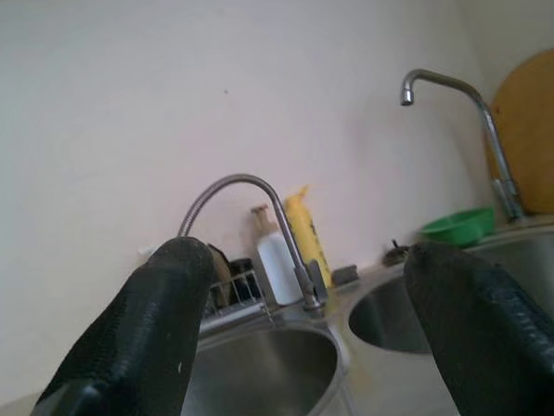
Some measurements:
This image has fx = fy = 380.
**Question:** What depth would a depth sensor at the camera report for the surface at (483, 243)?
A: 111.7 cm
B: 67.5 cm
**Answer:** B: 67.5 cm

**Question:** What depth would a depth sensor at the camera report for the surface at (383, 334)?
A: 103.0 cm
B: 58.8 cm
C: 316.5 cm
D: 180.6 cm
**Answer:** B: 58.8 cm

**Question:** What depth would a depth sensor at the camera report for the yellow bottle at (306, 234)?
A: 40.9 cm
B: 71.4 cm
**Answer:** B: 71.4 cm

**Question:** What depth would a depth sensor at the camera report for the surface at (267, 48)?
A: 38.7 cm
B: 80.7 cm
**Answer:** B: 80.7 cm

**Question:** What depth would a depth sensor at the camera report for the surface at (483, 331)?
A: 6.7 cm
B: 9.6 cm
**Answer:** A: 6.7 cm

